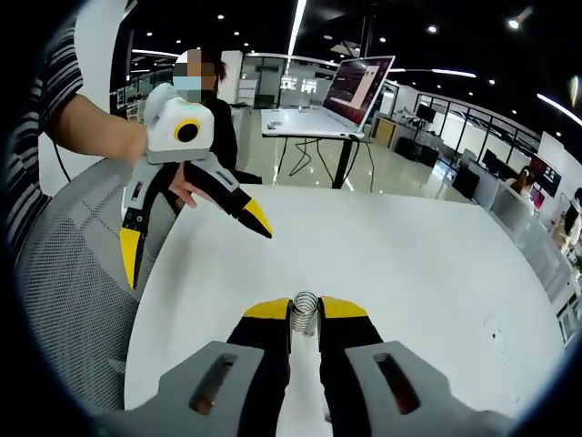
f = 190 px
### Of the spot at (256, 139) and the spring @ (305, 313), which lies nearer to the camera?
The spring @ (305, 313) is closest.

### Of the spot at (277, 277) and the spot at (392, 129), which lies nearer to the camera?
The spot at (277, 277) is closest.

### Of the spot at (405, 332) and the spot at (463, 218), which lies nearer to the camera?
The spot at (405, 332) is closest.

### Of the spot at (186, 191) and the spot at (395, 261), which lies nearer to the camera?
The spot at (186, 191) is closest.

### What's the length of the vector from the spring @ (305, 313) to the spot at (395, 261)? A rough figure will do.
approx 271 millimetres

